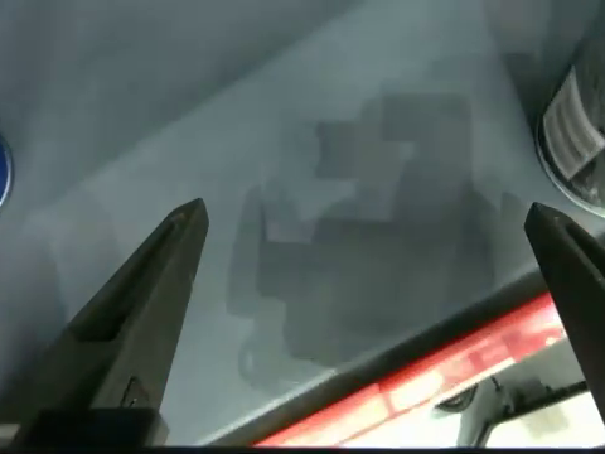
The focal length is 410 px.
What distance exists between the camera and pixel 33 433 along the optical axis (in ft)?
0.215

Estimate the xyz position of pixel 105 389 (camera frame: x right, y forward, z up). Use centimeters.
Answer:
(-3.4, 7.3, -2.8)

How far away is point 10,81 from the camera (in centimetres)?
24.8

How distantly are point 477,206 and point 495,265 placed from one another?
0.92 inches

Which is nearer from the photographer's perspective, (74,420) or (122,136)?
(74,420)

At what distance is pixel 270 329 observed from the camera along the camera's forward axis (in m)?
0.167

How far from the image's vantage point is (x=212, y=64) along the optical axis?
0.205m

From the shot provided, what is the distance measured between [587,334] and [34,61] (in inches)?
11.46

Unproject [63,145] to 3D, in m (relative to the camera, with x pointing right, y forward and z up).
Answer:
(-0.123, 0.225, 0.042)

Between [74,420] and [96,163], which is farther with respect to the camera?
[96,163]

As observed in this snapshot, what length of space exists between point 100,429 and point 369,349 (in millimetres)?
106

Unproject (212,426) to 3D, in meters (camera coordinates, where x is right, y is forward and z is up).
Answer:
(-0.036, 0.166, -0.080)

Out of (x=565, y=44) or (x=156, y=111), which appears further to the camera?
(x=156, y=111)

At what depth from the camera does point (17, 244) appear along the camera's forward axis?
222 mm

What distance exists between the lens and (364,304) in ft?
0.515

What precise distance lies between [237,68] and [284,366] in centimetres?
13.7

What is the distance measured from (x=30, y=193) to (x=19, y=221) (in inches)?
0.60

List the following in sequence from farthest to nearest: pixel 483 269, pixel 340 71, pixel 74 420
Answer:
1. pixel 340 71
2. pixel 483 269
3. pixel 74 420

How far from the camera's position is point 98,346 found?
0.262ft

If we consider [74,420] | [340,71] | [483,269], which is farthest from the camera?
[340,71]

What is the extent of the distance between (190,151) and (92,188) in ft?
0.183

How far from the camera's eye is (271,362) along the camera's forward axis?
164mm

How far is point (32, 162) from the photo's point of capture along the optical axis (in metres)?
0.230
